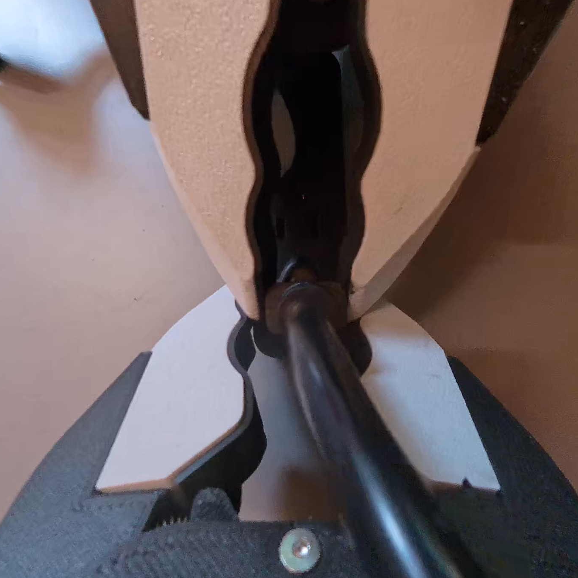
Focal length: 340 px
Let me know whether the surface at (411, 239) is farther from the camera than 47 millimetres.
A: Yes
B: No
A
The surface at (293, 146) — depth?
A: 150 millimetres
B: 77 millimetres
A
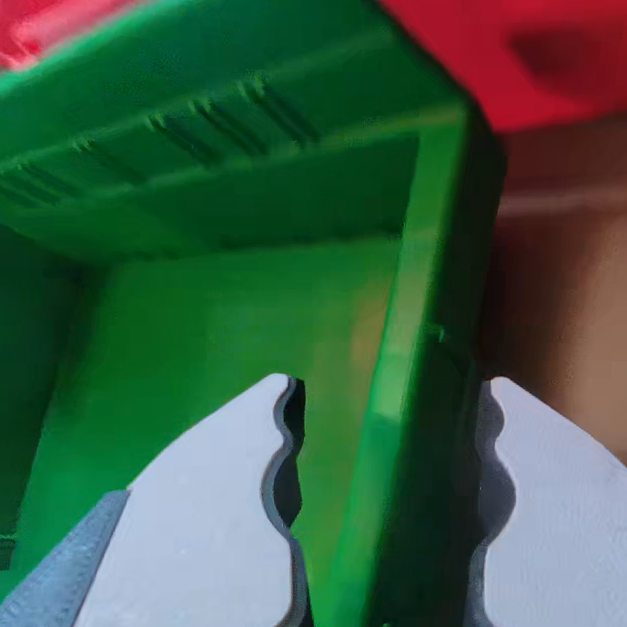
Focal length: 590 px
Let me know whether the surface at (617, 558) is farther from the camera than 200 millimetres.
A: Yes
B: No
B
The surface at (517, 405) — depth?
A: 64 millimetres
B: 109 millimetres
B
